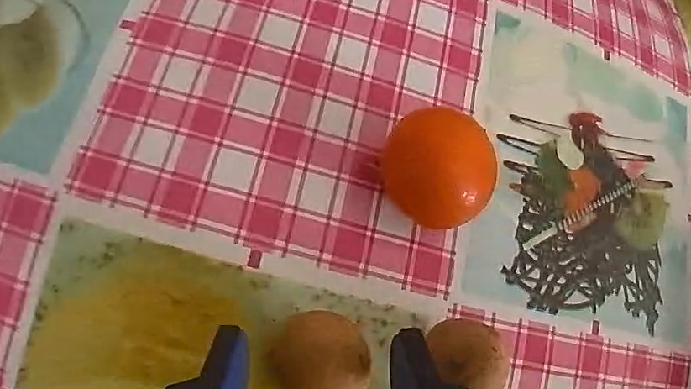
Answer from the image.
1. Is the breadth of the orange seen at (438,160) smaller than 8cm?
yes
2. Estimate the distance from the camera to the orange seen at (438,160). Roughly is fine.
I'd say 14cm.
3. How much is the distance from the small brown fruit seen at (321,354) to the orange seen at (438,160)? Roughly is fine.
That's roughly 6cm.
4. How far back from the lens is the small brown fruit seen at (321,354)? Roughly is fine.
About 12cm from the camera.
